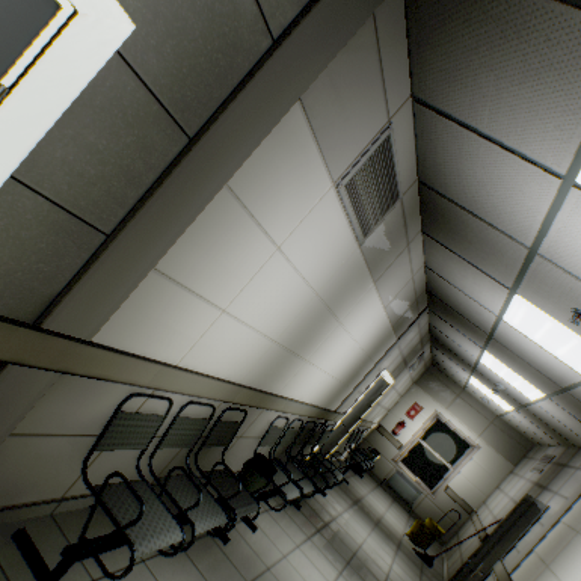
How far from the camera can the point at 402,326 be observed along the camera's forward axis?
7.07 metres

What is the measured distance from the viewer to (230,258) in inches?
101

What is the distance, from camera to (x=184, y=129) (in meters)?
1.80

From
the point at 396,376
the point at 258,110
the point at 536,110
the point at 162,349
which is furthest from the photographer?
the point at 396,376

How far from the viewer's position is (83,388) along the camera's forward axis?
2.32 m

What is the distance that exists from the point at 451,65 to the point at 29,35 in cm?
194

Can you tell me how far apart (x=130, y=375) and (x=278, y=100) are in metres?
1.52

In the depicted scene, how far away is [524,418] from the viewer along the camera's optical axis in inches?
376

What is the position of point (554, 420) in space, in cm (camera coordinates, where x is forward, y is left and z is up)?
(765, -407, -202)

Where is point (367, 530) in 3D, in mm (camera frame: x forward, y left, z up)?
(7862, -1243, -3936)

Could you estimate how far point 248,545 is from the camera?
4.34m

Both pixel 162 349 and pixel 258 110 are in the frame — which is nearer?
pixel 258 110

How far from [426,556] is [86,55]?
9.93 m

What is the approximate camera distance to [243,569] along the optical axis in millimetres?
3924

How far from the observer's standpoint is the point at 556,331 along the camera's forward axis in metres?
4.42

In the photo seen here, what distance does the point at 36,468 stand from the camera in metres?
2.44

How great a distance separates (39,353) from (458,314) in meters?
5.60

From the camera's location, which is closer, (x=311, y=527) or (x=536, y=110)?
(x=536, y=110)

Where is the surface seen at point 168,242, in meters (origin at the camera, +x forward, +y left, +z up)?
(2.07, 0.53, 0.21)

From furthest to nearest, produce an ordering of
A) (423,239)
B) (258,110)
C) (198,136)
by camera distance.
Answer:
(423,239) > (258,110) > (198,136)

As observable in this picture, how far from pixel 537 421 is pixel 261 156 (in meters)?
8.49

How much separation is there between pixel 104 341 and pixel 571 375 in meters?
4.83

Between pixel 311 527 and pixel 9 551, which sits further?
pixel 311 527
